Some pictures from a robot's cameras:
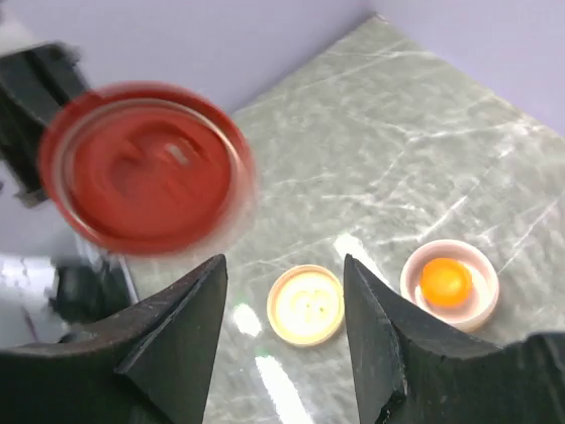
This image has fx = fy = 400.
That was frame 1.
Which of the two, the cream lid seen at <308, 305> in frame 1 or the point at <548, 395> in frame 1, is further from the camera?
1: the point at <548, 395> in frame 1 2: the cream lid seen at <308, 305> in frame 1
2
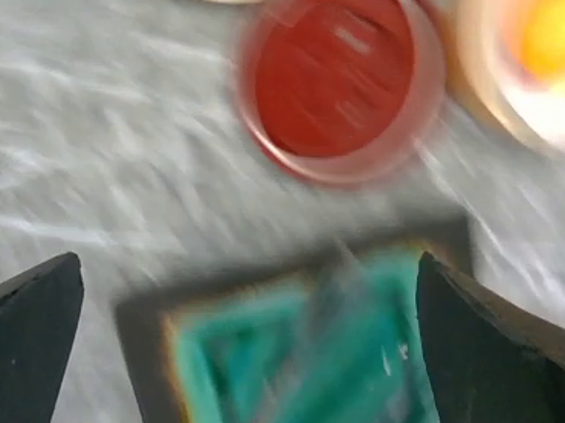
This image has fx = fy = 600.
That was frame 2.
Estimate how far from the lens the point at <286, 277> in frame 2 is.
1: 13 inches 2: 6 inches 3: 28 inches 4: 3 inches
1
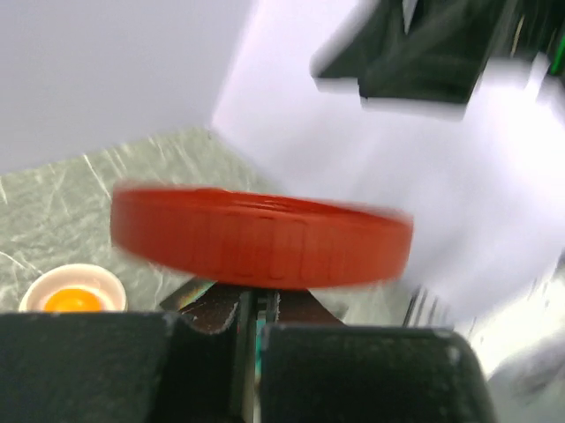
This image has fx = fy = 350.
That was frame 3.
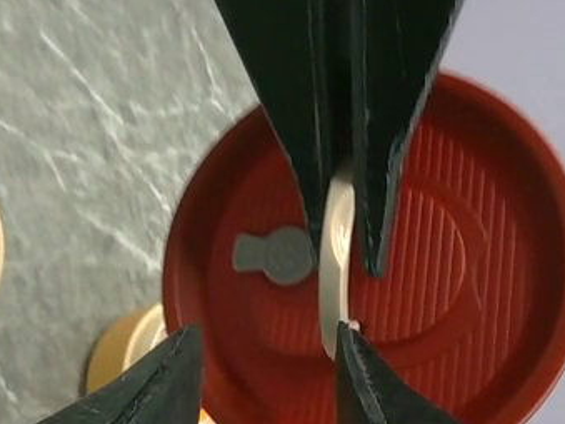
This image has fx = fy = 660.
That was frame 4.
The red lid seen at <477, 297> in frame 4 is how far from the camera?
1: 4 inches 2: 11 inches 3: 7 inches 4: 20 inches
3
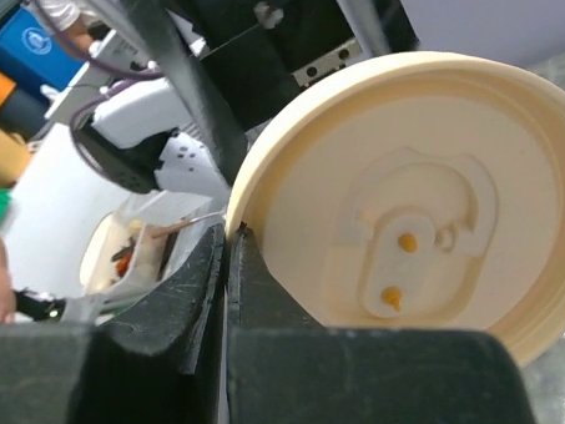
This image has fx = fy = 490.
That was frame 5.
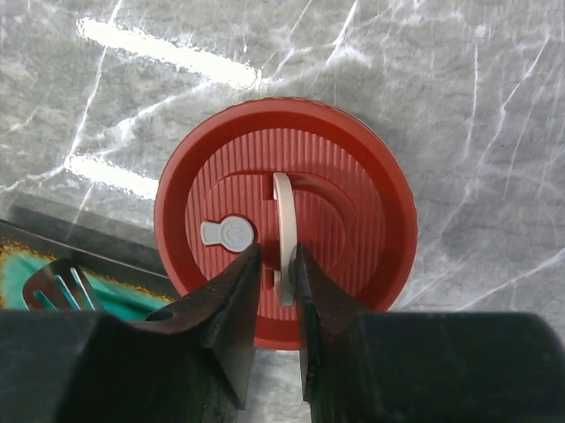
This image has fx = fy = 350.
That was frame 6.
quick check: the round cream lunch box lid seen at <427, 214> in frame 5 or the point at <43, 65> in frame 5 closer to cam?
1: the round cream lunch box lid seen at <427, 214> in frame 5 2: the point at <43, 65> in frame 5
1
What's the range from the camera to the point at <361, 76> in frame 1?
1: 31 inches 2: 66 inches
1
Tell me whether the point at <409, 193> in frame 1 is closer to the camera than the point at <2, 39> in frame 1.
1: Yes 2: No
2
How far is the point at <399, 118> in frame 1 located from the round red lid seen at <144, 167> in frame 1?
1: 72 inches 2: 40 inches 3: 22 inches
3
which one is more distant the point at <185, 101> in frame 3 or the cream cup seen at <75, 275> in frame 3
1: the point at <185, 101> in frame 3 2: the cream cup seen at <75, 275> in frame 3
1
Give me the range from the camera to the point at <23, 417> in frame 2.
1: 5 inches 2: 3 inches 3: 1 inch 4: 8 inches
1
